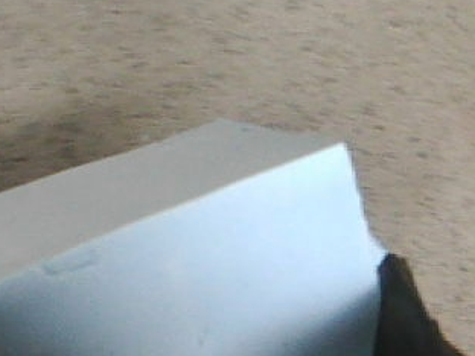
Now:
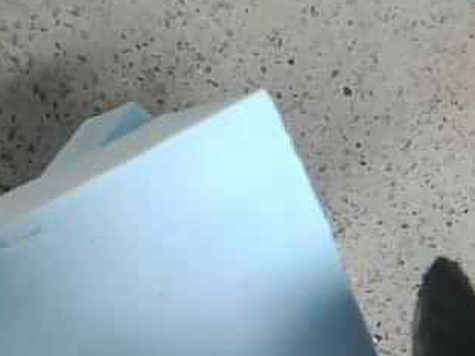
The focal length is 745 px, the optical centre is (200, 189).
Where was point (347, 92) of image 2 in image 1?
[423, 155]
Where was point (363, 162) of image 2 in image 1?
[433, 213]
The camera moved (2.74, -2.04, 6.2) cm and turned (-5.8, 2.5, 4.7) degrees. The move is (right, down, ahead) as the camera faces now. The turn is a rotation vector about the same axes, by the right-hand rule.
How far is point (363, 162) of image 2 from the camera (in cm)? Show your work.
In image 1: (433, 213)
Lens distortion: small
Without the rotation = (433, 213) rotated by (5.8, -2.5, -4.7) degrees = (397, 120)
Parallax in y = 120 − 162 = -42 px
Pixels from centre = 120 − 189 = -69 px
Depth = (focal length × move down − pixels from centre × move ahead) ÷ parallax = (745 × (-2.04) − (-69) × 6.2) ÷ (-42) = (-1519.8 − (-427.8)) ÷ (-42) = -1092 ÷ (-42) = 26.0 cm
